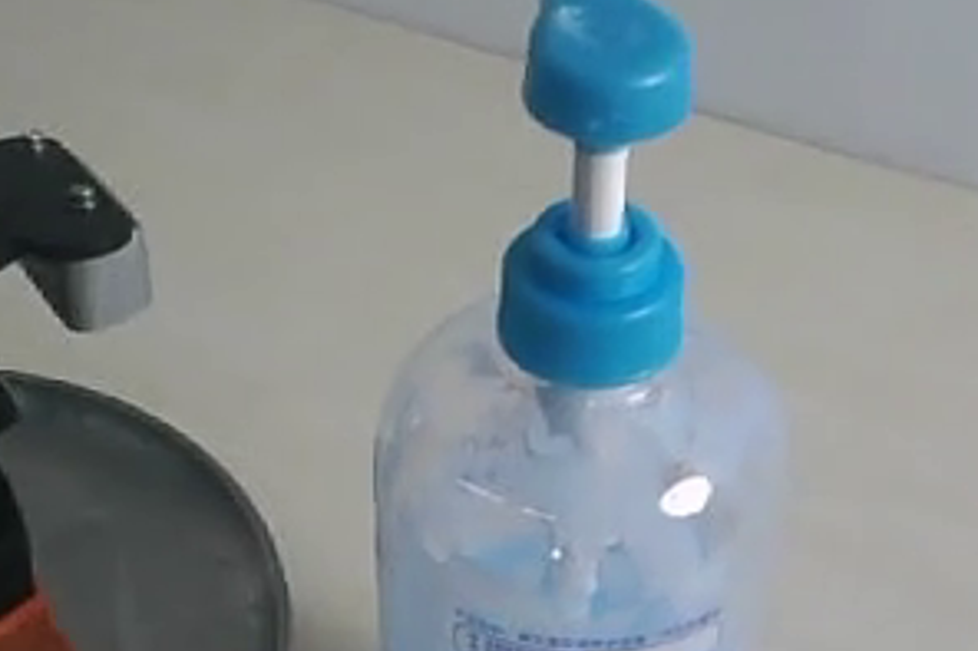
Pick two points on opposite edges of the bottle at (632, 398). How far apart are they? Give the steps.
Real size ≈ 8.0 cm
Endpoints: (385, 408), (774, 393)
Apparent size = √((774 − 385)² + (408 − 393)²) = 389 px
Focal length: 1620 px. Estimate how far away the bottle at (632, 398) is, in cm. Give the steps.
Depth = focal length × real size ÷ apparent size = 1620 × 8.0 ÷ 389 = 33.3 cm
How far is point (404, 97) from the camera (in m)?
0.732
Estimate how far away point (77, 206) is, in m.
0.393
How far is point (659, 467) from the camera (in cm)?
31.3
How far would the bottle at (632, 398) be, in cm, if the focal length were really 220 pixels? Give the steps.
Depth = focal length × real size ÷ apparent size = 220 × 8.0 ÷ 389 = 4.5 cm
